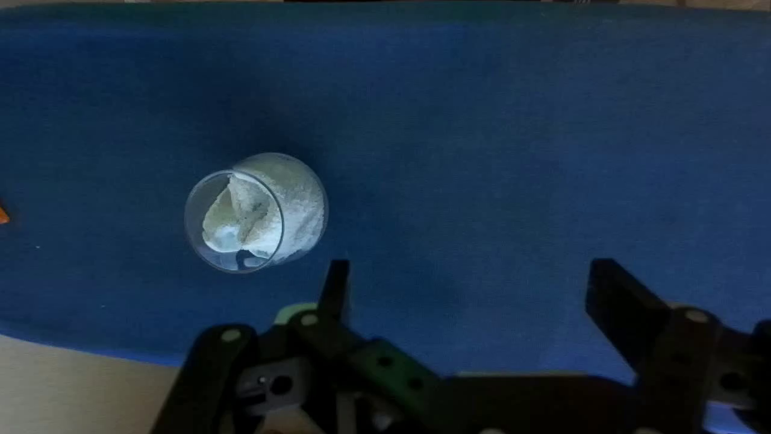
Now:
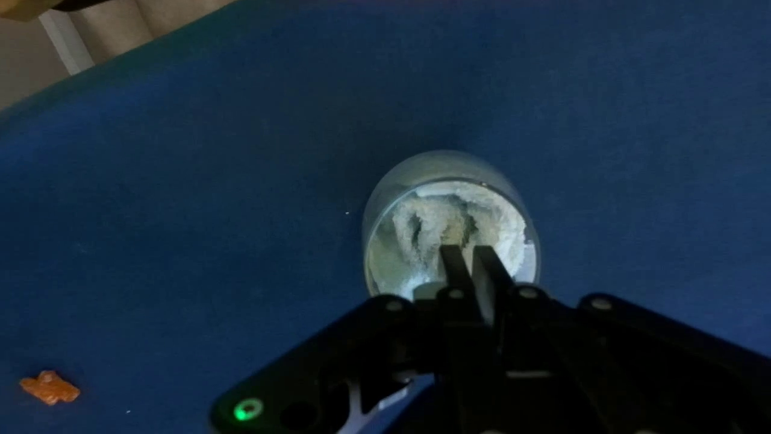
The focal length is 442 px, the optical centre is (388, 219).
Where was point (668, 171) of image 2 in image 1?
[440, 229]
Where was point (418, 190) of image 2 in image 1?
[235, 174]
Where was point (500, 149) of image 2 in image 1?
[342, 171]
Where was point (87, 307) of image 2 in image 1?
[34, 163]
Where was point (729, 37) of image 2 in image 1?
[499, 159]
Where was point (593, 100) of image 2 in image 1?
[407, 164]
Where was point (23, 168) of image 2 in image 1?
[24, 51]
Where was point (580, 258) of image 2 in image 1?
[371, 263]
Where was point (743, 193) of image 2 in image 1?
[482, 262]
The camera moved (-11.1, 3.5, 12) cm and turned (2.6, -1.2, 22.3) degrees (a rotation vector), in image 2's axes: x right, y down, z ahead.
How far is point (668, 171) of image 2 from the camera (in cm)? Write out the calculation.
In image 1: (440, 229)
Lens distortion: small
Without the rotation = (440, 229) rotated by (-2.6, 1.2, -22.3) degrees = (453, 226)
Shift in x = 453 − 668 = -215 px
Pixels from centre = 453 − 388 = 65 px
Depth = (focal length × move right − pixels from centre × move ahead) ÷ shift = (442 × (-11.1) − 65 × 12) ÷ (-215) = (-4906.2 − 780) ÷ (-215) = -5686.2 ÷ (-215) = 26.4 cm
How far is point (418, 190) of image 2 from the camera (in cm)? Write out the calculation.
In image 1: (235, 174)
Lens distortion: small
Without the rotation = (235, 174) rotated by (-2.6, 1.2, -22.3) degrees = (243, 253)
Shift in x = 243 − 418 = -175 px
Pixels from centre = 243 − 388 = -145 px
Depth = (focal length × move right − pixels from centre × move ahead) ÷ shift = (442 × (-11.1) − (-145) × 12) ÷ (-175) = (-4906.2 − (-1740)) ÷ (-175) = -3166.2 ÷ (-175) = 18.1 cm
